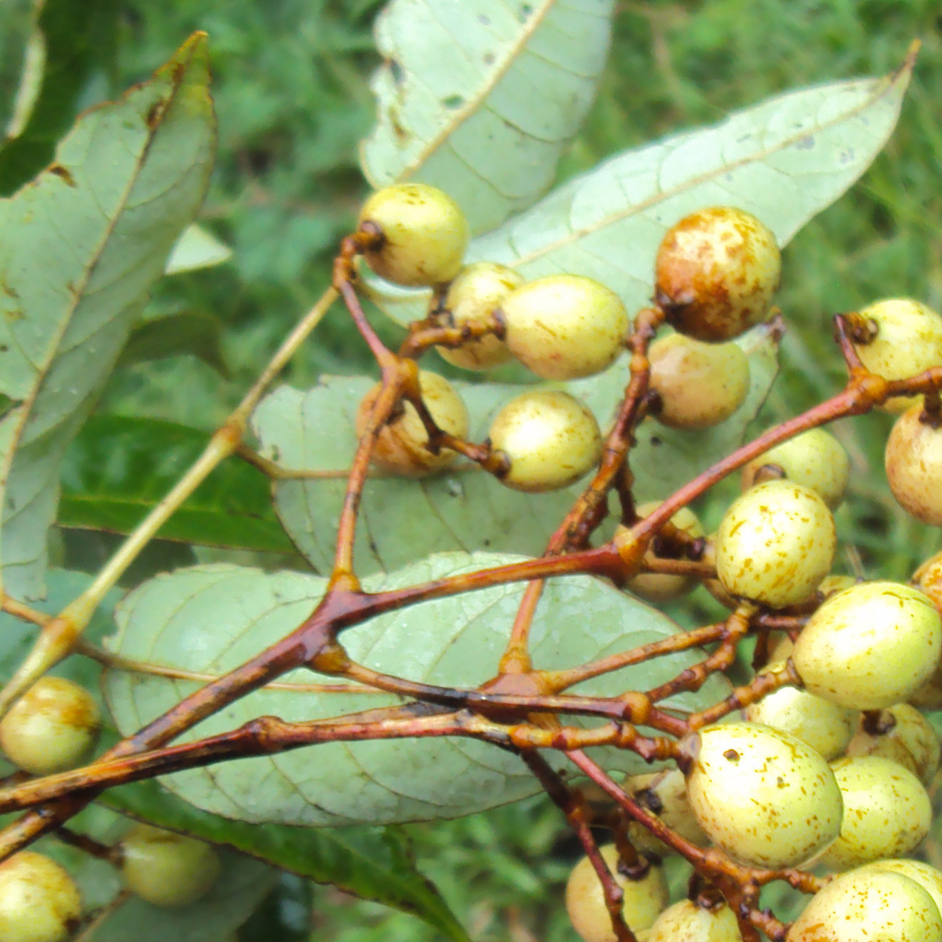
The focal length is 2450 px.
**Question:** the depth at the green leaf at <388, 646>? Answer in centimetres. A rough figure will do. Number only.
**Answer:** 24

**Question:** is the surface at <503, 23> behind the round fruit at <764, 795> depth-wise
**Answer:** Yes

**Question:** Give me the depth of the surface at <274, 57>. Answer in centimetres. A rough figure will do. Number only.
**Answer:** 61

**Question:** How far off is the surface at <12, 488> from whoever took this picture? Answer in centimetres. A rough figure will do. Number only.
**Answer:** 24

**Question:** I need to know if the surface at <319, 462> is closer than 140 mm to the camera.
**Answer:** No

